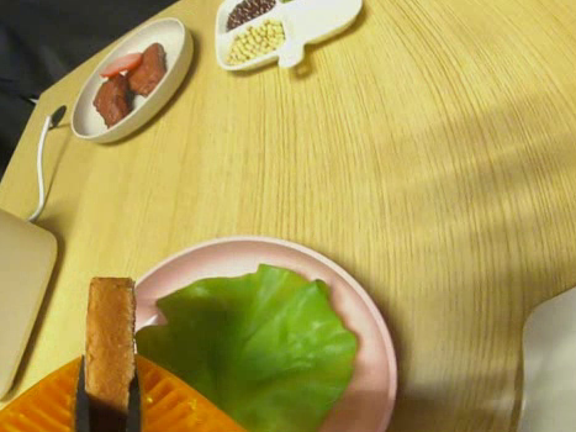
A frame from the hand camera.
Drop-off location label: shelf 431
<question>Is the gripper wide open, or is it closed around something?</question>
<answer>Closed around something</answer>
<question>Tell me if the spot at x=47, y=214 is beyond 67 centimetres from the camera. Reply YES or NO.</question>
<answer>NO</answer>
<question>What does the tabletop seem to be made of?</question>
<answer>Wood, or a wood-look surface</answer>
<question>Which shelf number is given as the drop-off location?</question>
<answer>Shelf 431</answer>
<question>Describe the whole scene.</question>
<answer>A gripper with orange ribbed fingers holds a brown strip above a light wood-grain table. Below it is a pink plate with a green leaf, and farther away are a pale bowl of reddish-brown pieces and a white divided dish holding small yellow and dark bean-like items. Parts of other pale objects show at the left and right edges.</answer>
